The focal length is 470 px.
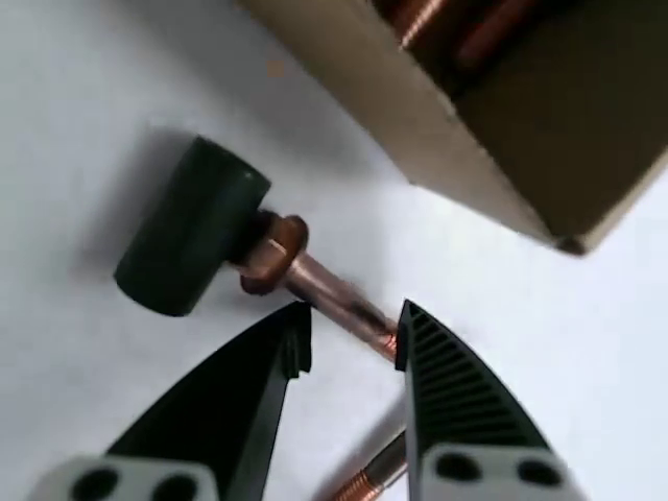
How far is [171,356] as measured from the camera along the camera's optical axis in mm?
140

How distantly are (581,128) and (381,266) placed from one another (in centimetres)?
7.1

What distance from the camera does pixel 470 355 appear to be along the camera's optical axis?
108 millimetres

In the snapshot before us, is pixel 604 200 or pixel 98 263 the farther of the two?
pixel 98 263

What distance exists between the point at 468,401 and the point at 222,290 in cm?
7.6

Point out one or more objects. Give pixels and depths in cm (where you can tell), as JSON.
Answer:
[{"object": "dark sleeve", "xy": [193, 243], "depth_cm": 11.1}, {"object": "box", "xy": [470, 146]}]

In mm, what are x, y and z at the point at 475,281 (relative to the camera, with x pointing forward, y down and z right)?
(159, 12, 50)

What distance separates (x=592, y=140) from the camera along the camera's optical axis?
0.283 feet

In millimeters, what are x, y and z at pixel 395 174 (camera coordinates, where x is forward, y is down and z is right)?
(138, -21, 20)

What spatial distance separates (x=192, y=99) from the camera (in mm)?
118

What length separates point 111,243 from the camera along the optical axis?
4.91 inches

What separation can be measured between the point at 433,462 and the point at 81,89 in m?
0.108

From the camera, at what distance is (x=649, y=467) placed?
22.8 centimetres

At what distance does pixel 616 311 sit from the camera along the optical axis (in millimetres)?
182

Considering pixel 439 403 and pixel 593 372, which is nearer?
pixel 439 403

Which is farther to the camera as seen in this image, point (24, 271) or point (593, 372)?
point (593, 372)

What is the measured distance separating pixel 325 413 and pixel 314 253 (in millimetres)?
60

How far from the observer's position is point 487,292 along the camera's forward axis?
0.162 meters
